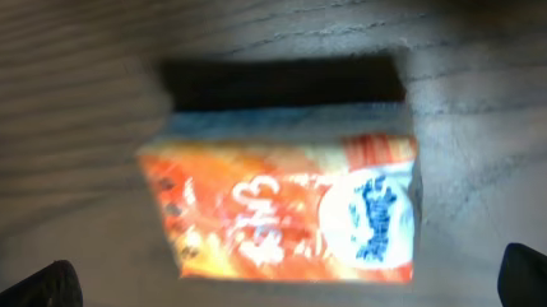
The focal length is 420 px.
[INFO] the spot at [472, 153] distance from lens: 4.9 inches
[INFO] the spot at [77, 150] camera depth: 6.0 inches
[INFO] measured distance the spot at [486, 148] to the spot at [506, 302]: 1.9 inches
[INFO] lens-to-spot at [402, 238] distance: 4.3 inches
